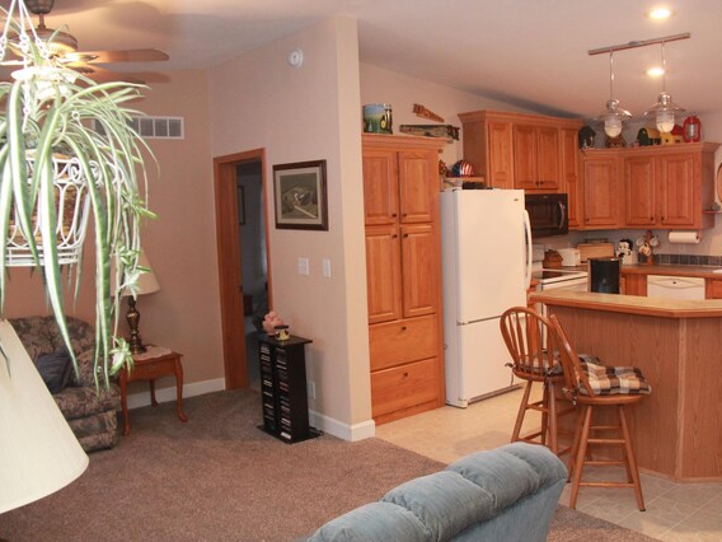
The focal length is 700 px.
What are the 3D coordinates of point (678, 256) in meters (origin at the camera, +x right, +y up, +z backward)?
(3.25, 0.15, -7.12)

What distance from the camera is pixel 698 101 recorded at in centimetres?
625

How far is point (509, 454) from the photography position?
183cm

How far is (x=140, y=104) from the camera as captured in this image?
222 inches

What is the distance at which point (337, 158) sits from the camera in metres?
4.53

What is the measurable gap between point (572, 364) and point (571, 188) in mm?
4003

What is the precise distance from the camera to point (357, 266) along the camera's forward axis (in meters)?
4.66

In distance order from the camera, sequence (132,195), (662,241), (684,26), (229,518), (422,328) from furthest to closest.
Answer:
(662,241), (422,328), (684,26), (229,518), (132,195)

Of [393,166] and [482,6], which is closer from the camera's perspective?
[482,6]

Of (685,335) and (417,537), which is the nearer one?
(417,537)

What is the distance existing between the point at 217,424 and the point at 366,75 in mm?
2914

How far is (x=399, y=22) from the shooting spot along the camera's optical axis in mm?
4539

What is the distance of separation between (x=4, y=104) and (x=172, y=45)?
14.1 feet

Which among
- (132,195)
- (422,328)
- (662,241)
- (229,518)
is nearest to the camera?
(132,195)

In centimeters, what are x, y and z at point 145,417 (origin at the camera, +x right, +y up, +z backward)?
(-163, -111, -535)

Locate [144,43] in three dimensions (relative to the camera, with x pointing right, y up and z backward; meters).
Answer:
(-1.44, 1.50, -4.68)

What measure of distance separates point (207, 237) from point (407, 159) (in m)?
1.94

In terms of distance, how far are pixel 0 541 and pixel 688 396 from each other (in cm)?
330

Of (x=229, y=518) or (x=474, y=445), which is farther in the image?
(x=474, y=445)

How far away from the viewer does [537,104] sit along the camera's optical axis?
6.84 metres

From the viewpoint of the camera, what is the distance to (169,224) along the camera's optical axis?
5790mm

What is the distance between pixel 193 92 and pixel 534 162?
10.4 ft

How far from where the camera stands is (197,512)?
3.67 metres
